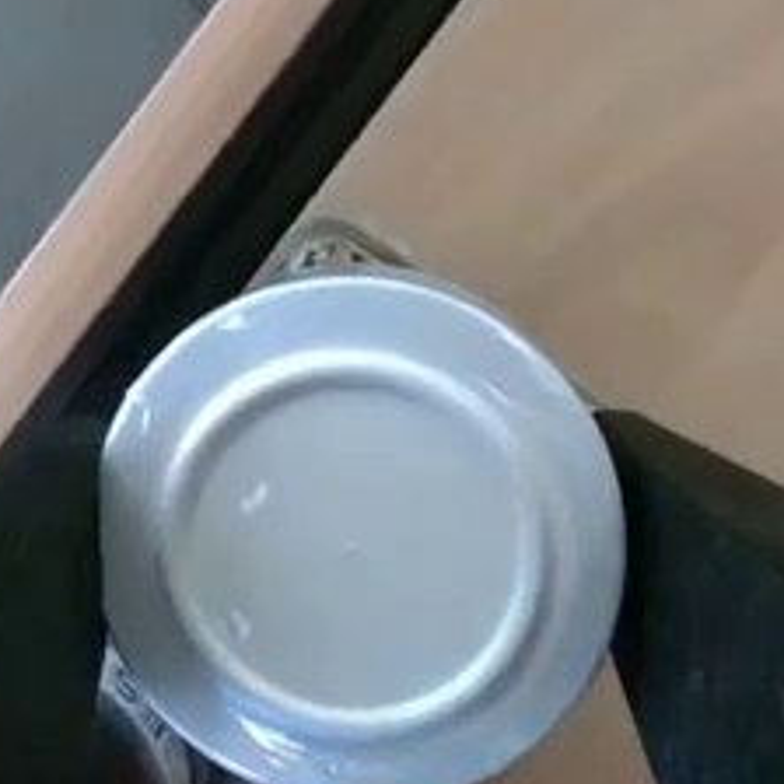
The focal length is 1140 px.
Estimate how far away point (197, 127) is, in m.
0.233
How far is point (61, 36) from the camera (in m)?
1.078
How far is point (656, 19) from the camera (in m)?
0.203
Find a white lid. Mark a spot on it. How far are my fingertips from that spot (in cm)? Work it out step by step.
Where the fingertips would meet: at (340, 474), depth ≈ 11.0 cm
White lid: at (362, 516), depth ≈ 8.9 cm
Ahead = object depth - fingertip depth = 8.9 - 11.0 = -2.1 cm
Right of the fingertips ≈ 0.0 cm
Down from the fingertips ≈ 0.0 cm
Distance = √(ahead² + right² + down²) = √((-2.1)² + 0.0² + 0.0²) = 2.1 cm
